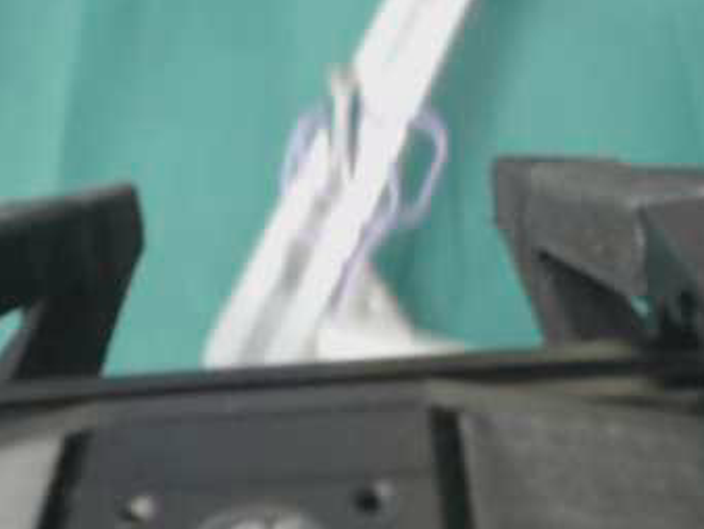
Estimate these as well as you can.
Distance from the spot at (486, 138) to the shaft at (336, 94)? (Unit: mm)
roughly 55 mm

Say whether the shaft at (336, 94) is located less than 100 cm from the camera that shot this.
yes

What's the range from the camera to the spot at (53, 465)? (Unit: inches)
roughly 3.7 in

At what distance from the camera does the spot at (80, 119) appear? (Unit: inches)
roughly 18.4 in

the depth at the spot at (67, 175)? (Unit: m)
roughly 0.452 m

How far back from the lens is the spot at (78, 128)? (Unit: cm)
roughly 46.5 cm

